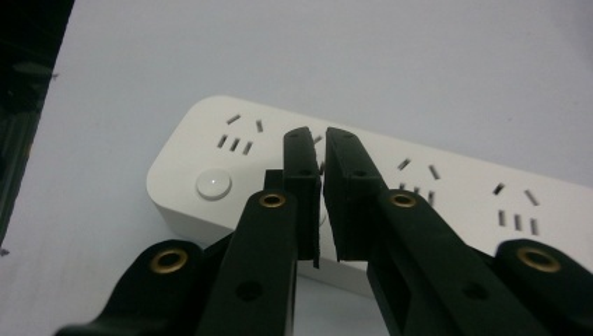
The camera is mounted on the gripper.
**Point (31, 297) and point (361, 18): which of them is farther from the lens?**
point (361, 18)

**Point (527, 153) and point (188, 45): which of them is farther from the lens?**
point (188, 45)

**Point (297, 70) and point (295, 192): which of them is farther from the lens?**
point (297, 70)

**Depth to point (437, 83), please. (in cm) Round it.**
22

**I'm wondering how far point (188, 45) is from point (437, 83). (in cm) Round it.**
19

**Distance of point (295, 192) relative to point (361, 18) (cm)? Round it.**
23

